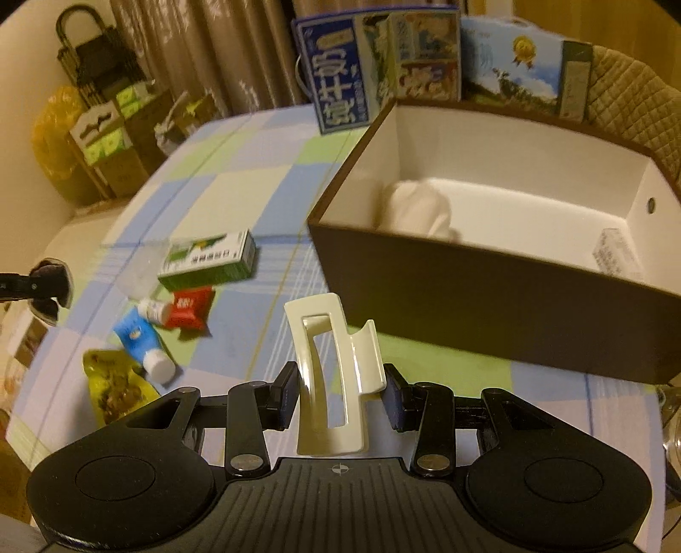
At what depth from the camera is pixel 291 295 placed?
321 millimetres

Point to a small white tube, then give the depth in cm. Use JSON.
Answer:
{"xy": [153, 310], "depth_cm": 30.7}

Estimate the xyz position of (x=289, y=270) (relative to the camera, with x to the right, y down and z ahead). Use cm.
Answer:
(-5.5, -2.6, 34.4)

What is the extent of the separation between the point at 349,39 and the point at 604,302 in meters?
0.50

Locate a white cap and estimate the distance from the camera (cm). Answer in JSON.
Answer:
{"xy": [159, 368], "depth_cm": 26.2}

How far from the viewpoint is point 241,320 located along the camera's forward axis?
1.024ft

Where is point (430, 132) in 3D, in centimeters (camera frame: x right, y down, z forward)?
(11.0, -19.8, 34.3)

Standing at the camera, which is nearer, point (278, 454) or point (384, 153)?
point (278, 454)

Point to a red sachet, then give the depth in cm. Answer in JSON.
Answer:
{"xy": [187, 309], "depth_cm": 30.3}

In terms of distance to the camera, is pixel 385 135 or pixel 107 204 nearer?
pixel 385 135

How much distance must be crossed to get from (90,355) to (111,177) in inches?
49.17

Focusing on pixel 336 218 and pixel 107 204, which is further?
pixel 107 204

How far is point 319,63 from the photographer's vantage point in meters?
0.42

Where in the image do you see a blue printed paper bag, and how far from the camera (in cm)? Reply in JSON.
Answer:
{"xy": [341, 72], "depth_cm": 43.8}

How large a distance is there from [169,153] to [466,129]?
1.20 m

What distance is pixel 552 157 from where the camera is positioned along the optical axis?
29.5 centimetres

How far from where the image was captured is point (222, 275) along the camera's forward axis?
34.2 cm

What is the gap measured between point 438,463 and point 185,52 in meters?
2.01

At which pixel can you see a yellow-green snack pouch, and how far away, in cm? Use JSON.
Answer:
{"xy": [112, 383], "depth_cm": 25.9}

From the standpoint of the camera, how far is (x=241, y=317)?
31.4cm

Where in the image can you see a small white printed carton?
(617, 253)

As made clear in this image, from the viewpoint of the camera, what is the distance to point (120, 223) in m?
0.50

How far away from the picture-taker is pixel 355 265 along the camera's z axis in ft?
0.70
